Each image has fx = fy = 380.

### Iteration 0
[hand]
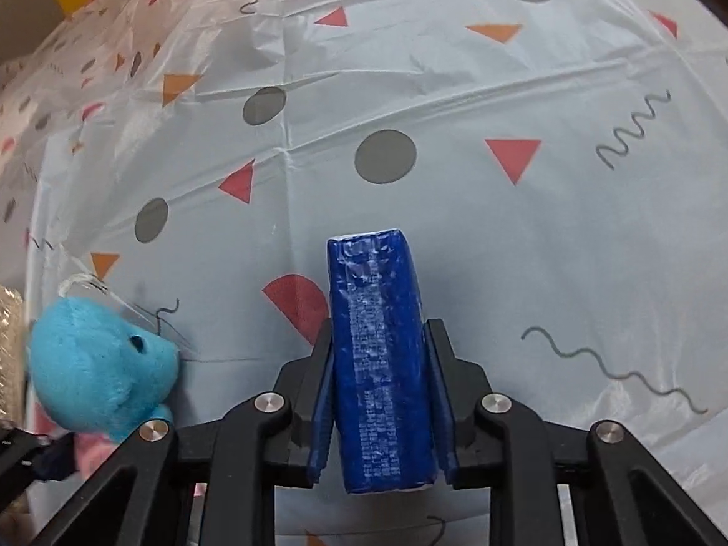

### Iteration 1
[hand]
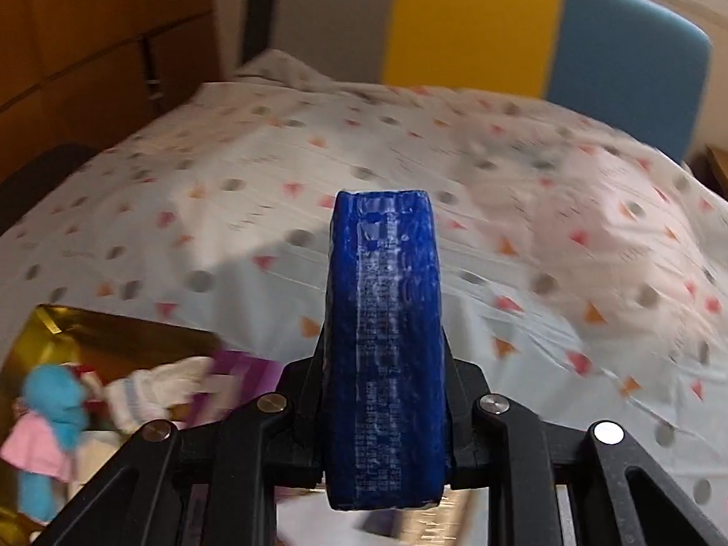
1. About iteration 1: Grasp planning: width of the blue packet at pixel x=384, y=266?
1.0 in.
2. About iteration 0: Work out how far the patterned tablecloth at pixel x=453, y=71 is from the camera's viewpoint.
8.0 in.
